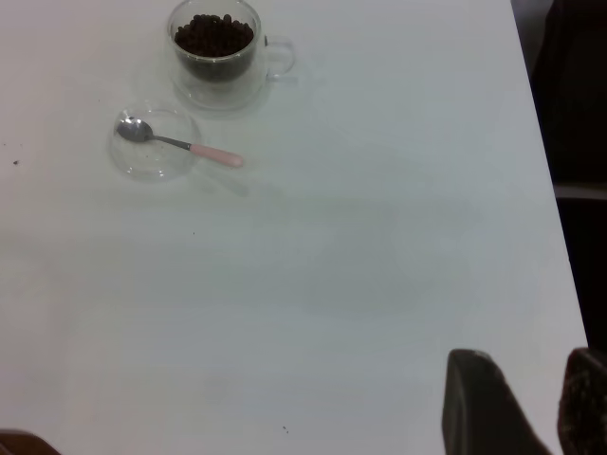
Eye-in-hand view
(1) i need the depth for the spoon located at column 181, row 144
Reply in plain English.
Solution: That's 55.6 centimeters.
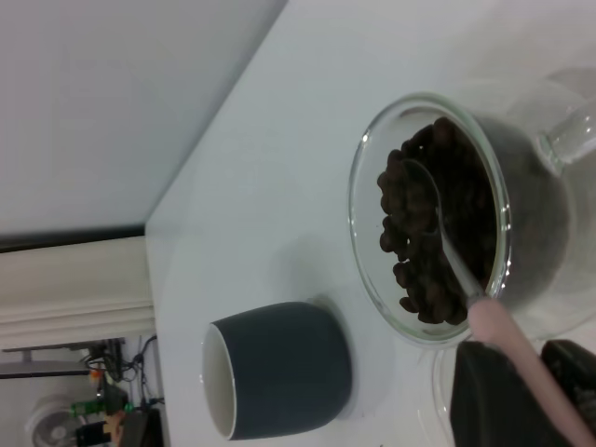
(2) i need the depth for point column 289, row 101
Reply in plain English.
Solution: That's 45.1 centimeters.
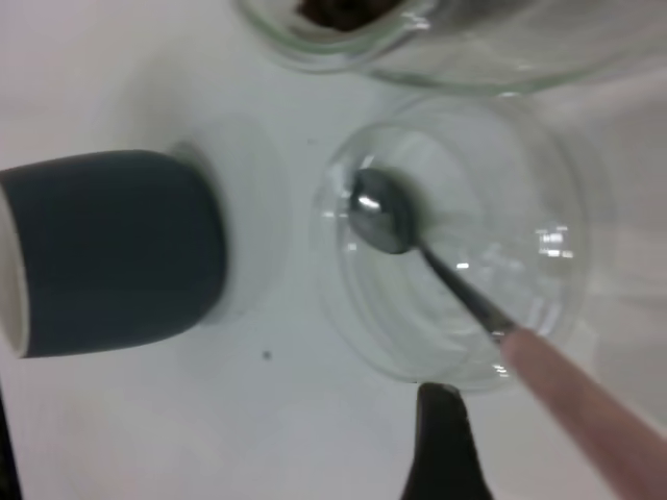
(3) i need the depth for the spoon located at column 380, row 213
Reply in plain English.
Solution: That's 20.6 centimeters.
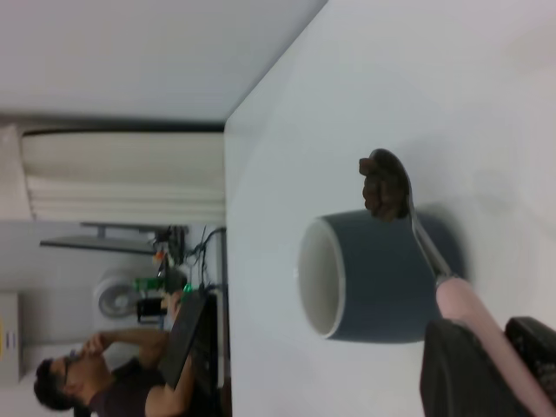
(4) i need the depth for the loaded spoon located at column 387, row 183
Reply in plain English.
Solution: That's 19.4 centimeters.
